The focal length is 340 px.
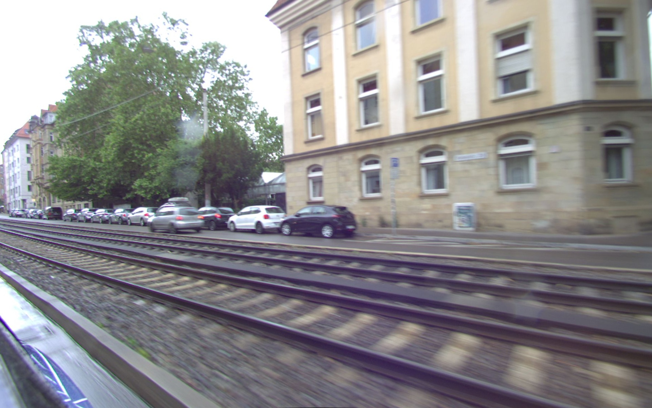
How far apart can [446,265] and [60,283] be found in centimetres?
885

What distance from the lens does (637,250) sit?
387 inches

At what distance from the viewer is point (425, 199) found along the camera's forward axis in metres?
16.4

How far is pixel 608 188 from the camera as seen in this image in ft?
40.6

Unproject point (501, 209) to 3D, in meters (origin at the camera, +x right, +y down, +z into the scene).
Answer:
(7.60, 0.29, 14.24)

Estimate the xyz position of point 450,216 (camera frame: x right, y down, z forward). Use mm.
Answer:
(5924, 620, 15516)

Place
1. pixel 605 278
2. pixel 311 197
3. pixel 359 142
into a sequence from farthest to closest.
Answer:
pixel 311 197
pixel 359 142
pixel 605 278

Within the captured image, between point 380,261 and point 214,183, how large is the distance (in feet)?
69.6

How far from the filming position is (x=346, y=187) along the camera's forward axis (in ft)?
63.9

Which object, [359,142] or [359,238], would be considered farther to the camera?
[359,142]

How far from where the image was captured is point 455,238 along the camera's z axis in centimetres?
1356

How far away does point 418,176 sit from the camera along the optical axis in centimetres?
1668

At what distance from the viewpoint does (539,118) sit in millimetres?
13249

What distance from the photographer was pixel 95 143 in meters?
41.3

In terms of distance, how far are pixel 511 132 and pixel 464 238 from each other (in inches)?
182

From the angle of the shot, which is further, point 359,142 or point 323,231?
point 359,142

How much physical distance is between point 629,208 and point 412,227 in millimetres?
8096

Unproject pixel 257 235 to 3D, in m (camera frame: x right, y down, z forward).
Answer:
(-3.29, 1.63, 17.54)

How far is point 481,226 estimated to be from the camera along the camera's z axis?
14.6 m

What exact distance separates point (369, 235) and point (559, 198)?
25.0 ft

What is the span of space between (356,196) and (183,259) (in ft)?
35.6

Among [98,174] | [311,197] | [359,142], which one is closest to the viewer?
[359,142]

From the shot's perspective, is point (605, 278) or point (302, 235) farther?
point (302, 235)
